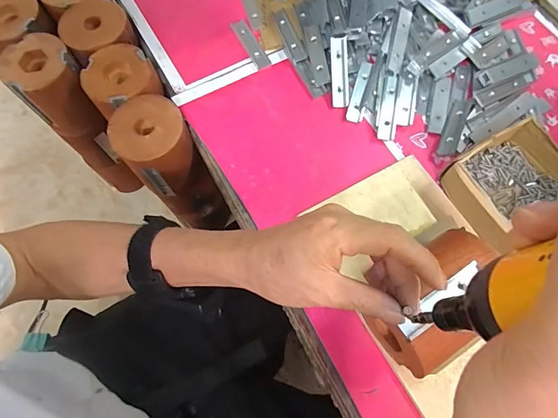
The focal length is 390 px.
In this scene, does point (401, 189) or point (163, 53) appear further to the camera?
point (163, 53)

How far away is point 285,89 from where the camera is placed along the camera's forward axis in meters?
0.458

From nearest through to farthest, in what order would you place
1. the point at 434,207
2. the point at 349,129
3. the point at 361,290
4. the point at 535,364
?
1. the point at 535,364
2. the point at 361,290
3. the point at 434,207
4. the point at 349,129

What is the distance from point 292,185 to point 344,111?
110mm

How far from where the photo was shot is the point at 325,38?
46.2 cm

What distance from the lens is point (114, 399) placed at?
34.8 cm

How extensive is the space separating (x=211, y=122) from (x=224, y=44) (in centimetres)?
11.5

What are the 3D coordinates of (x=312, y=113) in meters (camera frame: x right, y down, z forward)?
(0.039, -0.110, 0.446)

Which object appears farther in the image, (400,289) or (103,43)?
(103,43)

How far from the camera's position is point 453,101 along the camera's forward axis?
1.464 feet

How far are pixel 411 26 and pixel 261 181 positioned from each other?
26.7cm

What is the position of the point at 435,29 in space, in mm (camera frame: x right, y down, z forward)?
(187, -214, 465)

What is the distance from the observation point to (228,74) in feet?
1.525

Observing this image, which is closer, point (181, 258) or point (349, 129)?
point (181, 258)

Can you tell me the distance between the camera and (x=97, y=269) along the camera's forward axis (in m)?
0.319

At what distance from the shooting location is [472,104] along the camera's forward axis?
1.436 feet

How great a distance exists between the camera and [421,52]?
440 mm

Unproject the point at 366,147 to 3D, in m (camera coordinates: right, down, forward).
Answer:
(0.097, -0.068, 0.429)

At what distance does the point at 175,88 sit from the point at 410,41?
0.941 ft

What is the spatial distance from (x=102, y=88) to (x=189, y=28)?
14.5cm

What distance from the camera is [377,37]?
473 mm

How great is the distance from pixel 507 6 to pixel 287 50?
0.275 meters

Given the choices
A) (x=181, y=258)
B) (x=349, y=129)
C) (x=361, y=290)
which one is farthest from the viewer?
(x=349, y=129)
